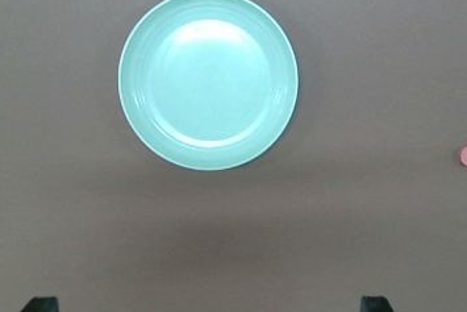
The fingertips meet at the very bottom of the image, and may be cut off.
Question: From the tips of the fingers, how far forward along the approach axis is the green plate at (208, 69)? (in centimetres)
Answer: 42.4 cm.

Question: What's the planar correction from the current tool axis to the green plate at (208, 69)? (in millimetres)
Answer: Left 30 mm; up 77 mm.

